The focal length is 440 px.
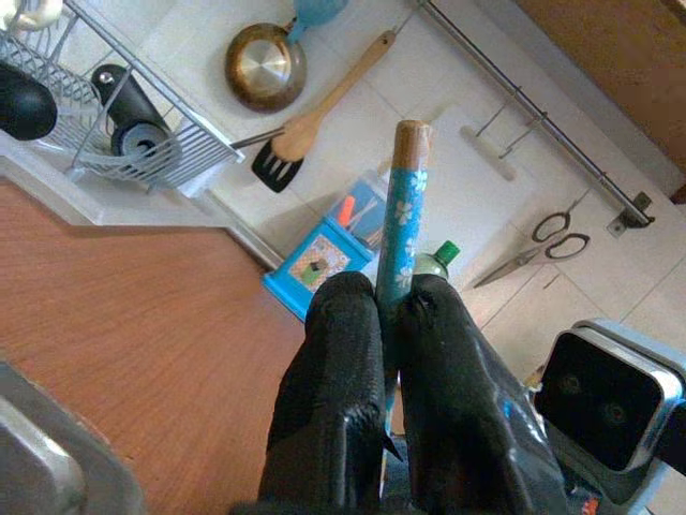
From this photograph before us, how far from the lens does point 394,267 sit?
88 mm

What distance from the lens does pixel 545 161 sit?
774mm

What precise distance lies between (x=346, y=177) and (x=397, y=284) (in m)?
0.715

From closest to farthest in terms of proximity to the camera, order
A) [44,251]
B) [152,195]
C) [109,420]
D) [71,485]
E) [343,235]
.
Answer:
[71,485], [109,420], [44,251], [152,195], [343,235]

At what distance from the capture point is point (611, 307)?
0.820 m

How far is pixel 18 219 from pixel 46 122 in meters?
0.084

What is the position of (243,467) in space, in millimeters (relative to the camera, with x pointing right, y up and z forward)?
(-58, -122, 253)

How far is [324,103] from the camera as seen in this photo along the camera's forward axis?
745 millimetres

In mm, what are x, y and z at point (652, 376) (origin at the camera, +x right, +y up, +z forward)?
(108, -41, 149)

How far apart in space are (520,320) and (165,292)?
0.680m

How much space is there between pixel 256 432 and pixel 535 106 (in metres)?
0.716

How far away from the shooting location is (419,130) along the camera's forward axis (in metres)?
0.085

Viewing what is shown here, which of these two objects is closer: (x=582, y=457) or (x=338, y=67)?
(x=582, y=457)

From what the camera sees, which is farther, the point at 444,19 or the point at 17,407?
the point at 444,19

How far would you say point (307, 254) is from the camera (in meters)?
0.675

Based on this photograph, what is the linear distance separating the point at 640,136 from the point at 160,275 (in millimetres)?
825

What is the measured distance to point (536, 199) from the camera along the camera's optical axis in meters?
0.786

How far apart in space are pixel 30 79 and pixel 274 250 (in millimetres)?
514

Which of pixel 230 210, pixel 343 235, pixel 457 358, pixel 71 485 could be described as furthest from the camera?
pixel 230 210

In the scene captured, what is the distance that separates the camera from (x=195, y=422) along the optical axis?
9.91 inches

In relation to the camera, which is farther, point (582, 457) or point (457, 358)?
point (582, 457)

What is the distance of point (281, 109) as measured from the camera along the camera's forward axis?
0.781 m

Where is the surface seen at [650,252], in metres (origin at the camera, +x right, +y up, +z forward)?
(0.575, 0.011, 0.801)
